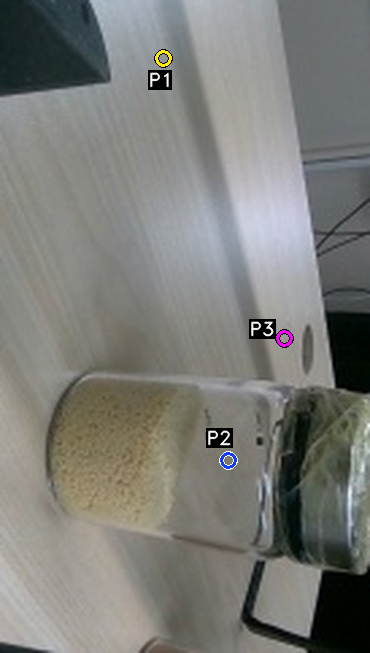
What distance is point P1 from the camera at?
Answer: The z-distance from the camera to point P1 is 29.1 cm.
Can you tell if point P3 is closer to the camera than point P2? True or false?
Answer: false
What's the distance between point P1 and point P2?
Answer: distance from point P1 to point P2 is roughly 20.7 cm
